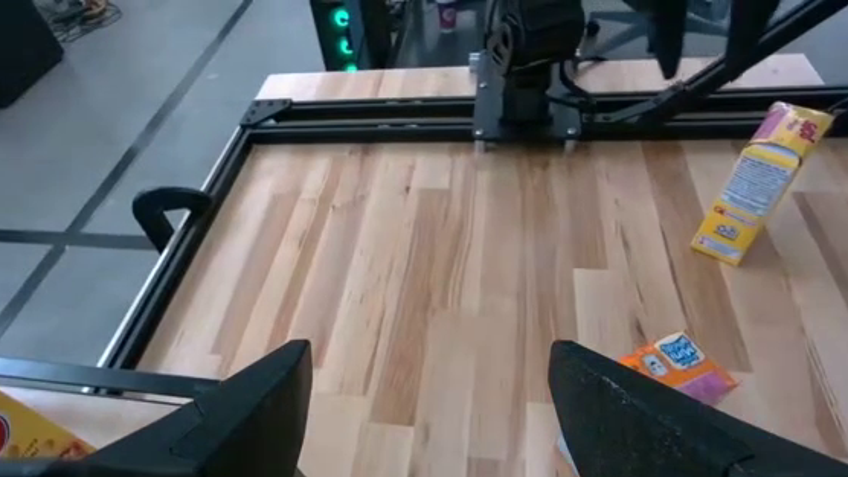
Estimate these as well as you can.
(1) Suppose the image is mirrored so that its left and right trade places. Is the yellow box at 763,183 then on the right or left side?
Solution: left
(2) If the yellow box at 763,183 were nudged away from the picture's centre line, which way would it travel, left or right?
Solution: right
